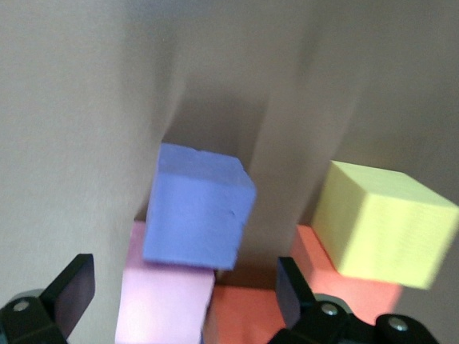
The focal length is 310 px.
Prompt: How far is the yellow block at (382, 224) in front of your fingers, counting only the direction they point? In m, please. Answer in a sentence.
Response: Along the tool axis, the yellow block at (382, 224) sits beyond the tool tip by 0.03 meters.

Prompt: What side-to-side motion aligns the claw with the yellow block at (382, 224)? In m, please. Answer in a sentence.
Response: The horizontal offset in the image from the tool tip to the yellow block at (382, 224) is 0.12 meters to the right.

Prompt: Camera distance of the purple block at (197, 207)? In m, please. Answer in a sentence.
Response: The camera is separated from the purple block at (197, 207) by 0.17 meters.

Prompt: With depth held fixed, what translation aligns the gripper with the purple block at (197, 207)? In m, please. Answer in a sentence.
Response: The in-plane displacement between the gripper axis and the purple block at (197, 207) amounts to 0.01 meters to the right and 0.03 meters up.

